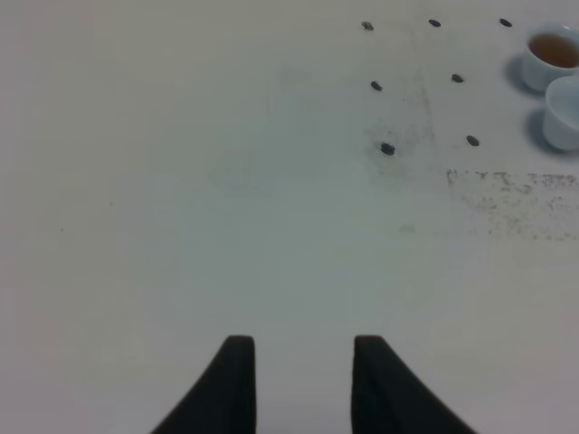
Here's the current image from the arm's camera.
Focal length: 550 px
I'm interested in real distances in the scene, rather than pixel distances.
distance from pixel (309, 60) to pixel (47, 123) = 8.8 in
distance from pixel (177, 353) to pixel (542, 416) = 8.9 in
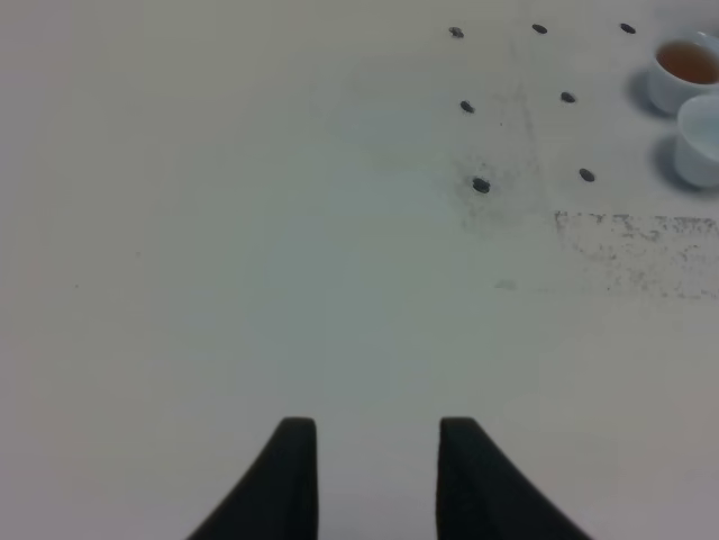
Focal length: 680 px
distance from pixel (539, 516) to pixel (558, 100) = 17.4 in
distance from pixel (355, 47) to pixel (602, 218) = 8.4 in
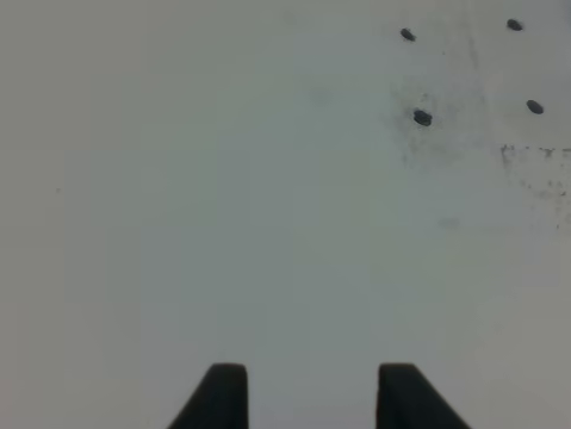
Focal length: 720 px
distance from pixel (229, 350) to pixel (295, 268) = 2.2 in
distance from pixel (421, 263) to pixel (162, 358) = 5.6 in
